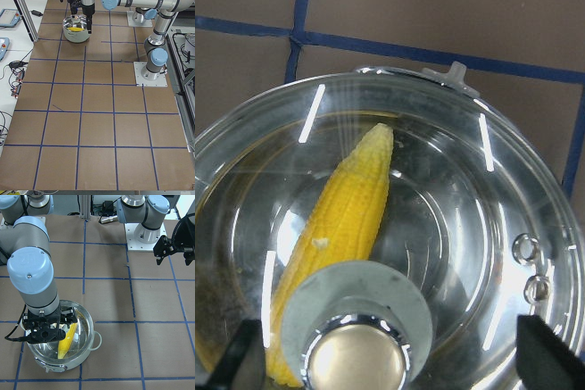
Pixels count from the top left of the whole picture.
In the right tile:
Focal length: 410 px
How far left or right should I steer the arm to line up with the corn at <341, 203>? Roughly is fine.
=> 2 centimetres left
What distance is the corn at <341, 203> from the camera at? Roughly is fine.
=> roughly 26 centimetres
